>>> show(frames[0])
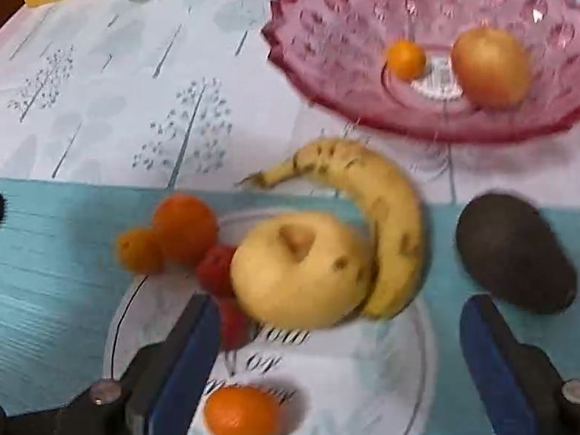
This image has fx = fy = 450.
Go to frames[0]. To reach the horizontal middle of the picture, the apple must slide left.
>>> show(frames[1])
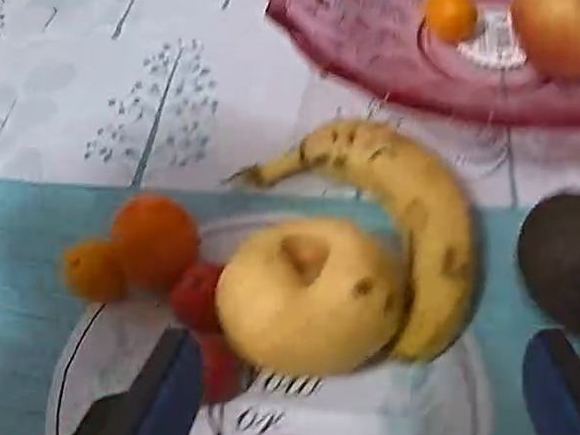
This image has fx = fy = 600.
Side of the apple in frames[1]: right.
